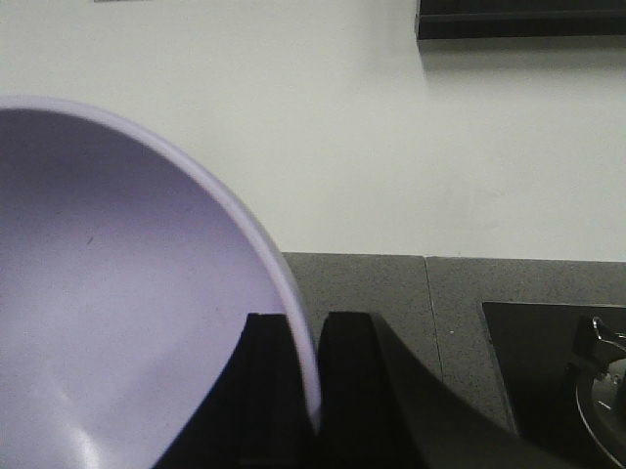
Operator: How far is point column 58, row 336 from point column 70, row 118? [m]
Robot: about 0.079 meters
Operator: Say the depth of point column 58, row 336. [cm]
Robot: about 15.6 centimeters
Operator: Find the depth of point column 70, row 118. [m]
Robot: about 0.113 meters
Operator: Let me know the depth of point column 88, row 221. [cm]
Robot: about 14.7 centimeters
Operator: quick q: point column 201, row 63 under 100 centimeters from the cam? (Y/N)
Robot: Y
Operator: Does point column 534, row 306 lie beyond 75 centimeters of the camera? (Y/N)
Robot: N
